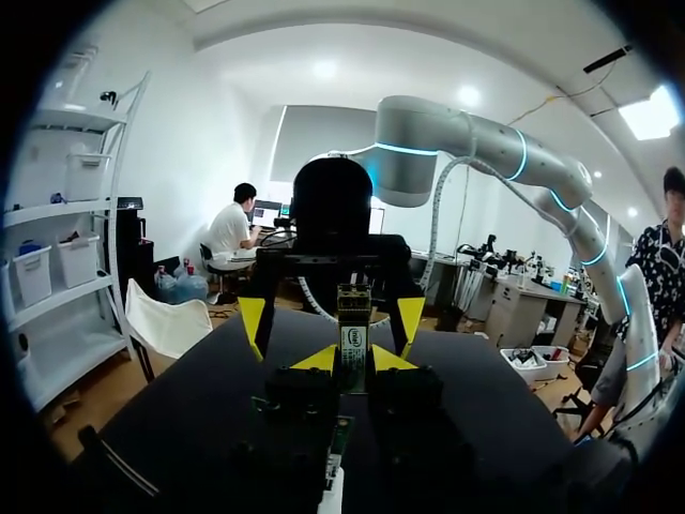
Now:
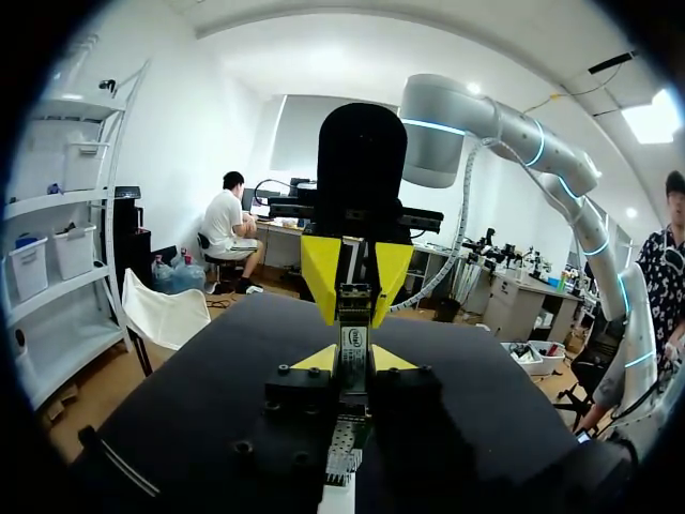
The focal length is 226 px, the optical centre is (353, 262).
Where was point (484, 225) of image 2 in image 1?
[485, 231]
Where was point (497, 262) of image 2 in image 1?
[498, 269]
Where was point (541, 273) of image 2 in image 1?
[543, 277]
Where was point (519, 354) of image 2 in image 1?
[523, 360]
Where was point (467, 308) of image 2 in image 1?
[470, 315]
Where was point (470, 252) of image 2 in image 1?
[472, 259]
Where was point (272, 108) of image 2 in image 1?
[272, 119]
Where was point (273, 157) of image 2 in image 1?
[273, 169]
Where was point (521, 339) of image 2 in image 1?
[524, 345]
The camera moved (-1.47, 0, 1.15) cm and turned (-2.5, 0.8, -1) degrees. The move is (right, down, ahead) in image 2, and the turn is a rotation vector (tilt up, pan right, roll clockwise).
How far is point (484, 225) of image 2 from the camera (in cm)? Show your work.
Match in image 1: (485, 231)
Lens distortion: too large to triangulate
Depth by eye: about 261.2 cm
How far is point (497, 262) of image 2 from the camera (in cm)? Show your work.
Match in image 1: (498, 269)
Lens distortion: too large to triangulate
Depth by eye: about 178.7 cm
